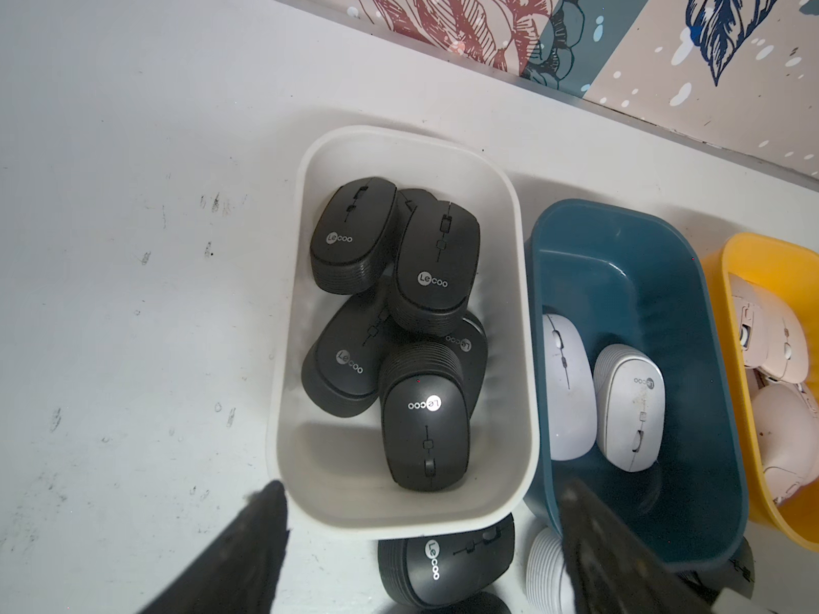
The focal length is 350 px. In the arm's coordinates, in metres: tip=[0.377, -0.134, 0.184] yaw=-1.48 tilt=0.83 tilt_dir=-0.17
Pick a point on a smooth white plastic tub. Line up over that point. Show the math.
Smooth white plastic tub: at (326, 459)
Spot straight below the gripper: (356, 450)
Offset right in the image: about -0.020 m
Offset up in the image: about -0.004 m
Image right, in the arm's axes = (cos(yaw), sin(yaw)) = (cos(-1.48), sin(-1.48)) = (0.091, -0.996)
Image up, in the arm's axes = (-sin(yaw), cos(yaw)) = (0.996, 0.091)
Move = offset right * image right + offset up * image up = -0.020 * (0.091, -0.996) + (-0.004) * (0.996, 0.091) = (-0.006, 0.020) m
Goal = tip + move = (0.377, -0.134) + (-0.006, 0.020) = (0.371, -0.114) m
Length of the move = sqrt((-0.006)^2 + 0.020^2) = 0.021 m
Lined up to begin with (within 0.02 m)? 0.021 >= 0.02, so no
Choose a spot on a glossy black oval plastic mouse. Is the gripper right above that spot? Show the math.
Glossy black oval plastic mouse: at (435, 265)
Spot straight below the gripper: (356, 450)
Offset right in the image: about 0.041 m
Offset up in the image: about 0.115 m
Image right, in the arm's axes = (cos(yaw), sin(yaw)) = (cos(-1.48), sin(-1.48)) = (0.091, -0.996)
Image up, in the arm's axes = (-sin(yaw), cos(yaw)) = (0.996, 0.091)
Move = offset right * image right + offset up * image up = 0.041 * (0.091, -0.996) + 0.115 * (0.996, 0.091) = (0.118, -0.030) m
Goal = tip + move = (0.377, -0.134) + (0.118, -0.030) = (0.495, -0.164) m
Length of the move = sqrt(0.118^2 + (-0.030)^2) = 0.122 m
Lined up (within 0.02 m)? 0.122 >= 0.02, so no
